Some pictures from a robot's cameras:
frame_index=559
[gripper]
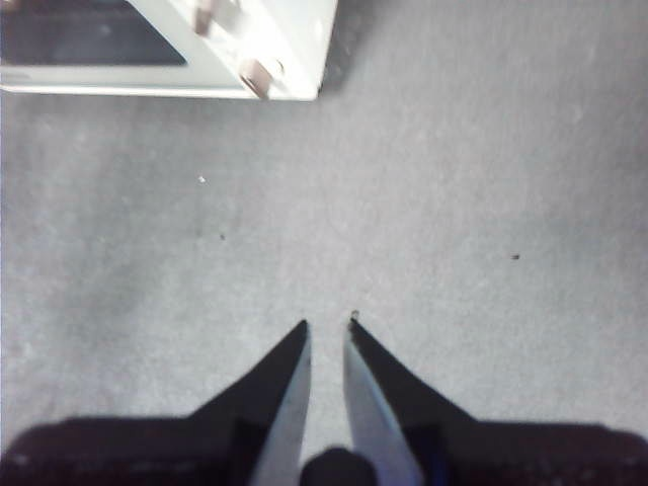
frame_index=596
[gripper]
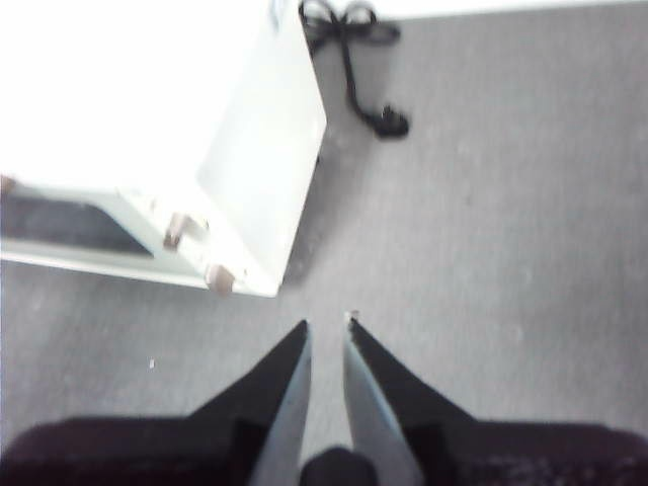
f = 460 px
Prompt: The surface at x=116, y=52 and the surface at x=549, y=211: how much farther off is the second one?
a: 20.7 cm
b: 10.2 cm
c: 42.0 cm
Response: b

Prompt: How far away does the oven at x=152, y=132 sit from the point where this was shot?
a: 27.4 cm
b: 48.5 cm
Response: a

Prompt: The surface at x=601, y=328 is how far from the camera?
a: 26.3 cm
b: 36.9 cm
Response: b

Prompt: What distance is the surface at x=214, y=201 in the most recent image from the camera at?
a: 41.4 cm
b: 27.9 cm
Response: b

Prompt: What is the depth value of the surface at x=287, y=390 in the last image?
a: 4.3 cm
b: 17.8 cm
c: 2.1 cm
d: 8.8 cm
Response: d

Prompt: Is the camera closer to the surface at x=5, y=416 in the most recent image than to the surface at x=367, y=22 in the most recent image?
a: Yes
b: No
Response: a

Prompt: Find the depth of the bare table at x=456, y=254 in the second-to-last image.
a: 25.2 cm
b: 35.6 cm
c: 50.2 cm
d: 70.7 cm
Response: b

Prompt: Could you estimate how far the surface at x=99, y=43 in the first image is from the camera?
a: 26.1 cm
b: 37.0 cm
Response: b

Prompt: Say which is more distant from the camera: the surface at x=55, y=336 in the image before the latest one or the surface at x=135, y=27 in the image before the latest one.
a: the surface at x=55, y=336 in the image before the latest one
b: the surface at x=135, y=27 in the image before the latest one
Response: a

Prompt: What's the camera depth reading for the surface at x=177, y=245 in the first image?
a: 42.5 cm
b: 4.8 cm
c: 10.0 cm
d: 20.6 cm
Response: a

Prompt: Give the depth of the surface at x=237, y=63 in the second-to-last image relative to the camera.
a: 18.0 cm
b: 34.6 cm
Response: b

